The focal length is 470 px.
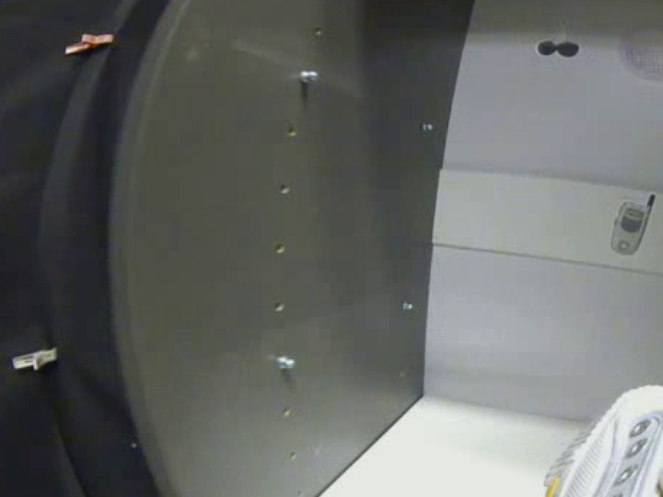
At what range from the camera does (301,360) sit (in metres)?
0.261

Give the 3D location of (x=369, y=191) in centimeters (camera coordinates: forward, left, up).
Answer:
(31.2, -2.3, 4.2)

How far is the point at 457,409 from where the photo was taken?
0.392 m

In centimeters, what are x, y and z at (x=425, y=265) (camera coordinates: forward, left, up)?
(41.1, -8.2, -1.8)

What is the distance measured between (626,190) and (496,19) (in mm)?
228

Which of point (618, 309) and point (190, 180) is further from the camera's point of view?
point (618, 309)

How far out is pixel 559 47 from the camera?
0.359 m

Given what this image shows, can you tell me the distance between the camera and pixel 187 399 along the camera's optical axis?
7.35 inches

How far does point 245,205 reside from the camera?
21.6 cm

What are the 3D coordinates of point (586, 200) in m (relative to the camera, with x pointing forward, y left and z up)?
(0.346, -0.201, 0.051)

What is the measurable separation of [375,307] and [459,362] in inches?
5.41

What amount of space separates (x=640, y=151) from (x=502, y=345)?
0.754ft

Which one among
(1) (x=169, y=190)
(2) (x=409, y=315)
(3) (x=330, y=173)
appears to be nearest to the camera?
(1) (x=169, y=190)

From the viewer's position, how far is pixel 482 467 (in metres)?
0.290

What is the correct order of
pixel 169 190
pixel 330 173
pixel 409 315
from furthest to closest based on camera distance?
pixel 409 315 > pixel 330 173 > pixel 169 190

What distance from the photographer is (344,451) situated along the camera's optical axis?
299mm

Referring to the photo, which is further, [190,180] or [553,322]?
[553,322]

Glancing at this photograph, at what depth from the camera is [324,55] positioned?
0.787ft

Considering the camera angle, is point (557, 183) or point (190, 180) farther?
point (557, 183)

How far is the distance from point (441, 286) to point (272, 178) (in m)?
0.242

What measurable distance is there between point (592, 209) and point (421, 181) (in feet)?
0.468

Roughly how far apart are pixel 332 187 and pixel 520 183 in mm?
186

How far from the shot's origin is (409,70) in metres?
0.328
